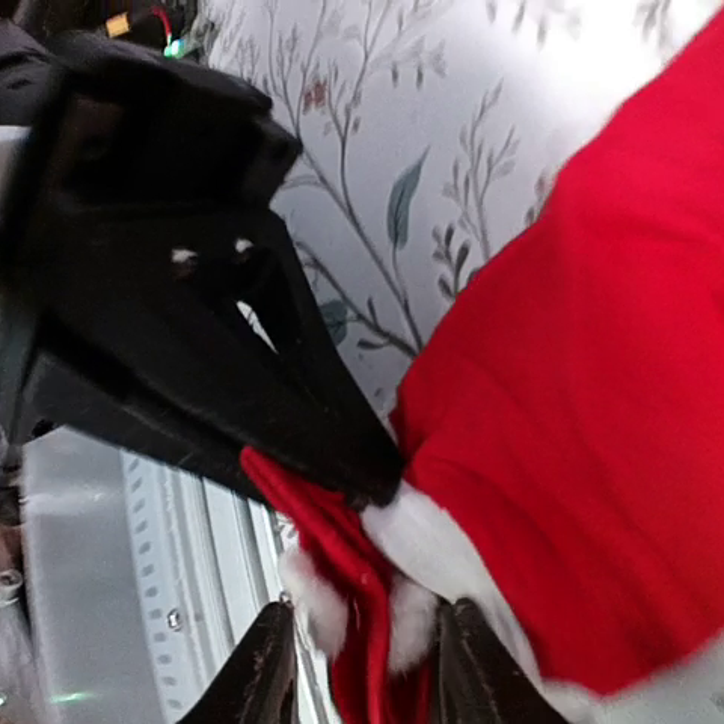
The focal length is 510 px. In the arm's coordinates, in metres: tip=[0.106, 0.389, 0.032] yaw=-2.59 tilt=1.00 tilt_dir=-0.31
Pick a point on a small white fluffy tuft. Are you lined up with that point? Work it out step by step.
Small white fluffy tuft: at (320, 607)
Where the gripper would land, going straight down: (368, 621)
Gap right in the picture ≈ -0.002 m
Gap up in the picture ≈ 0.005 m
Picture right, in the arm's axes = (cos(yaw), sin(yaw)) = (cos(-2.59), sin(-2.59)) = (-0.852, -0.524)
Picture up, in the arm's axes = (-sin(yaw), cos(yaw)) = (0.524, -0.852)
Move = gap right × picture right + gap up × picture up = -0.002 × (-0.852, -0.524) + 0.005 × (0.524, -0.852) = (0.004, -0.003) m
New position = tip + move = (0.106, 0.389) + (0.004, -0.003) = (0.110, 0.386) m
Distance to move = √(0.004² + (-0.003)²) = 0.005 m
Lined up (within 0.02 m)? 0.005 < 0.02, so yes
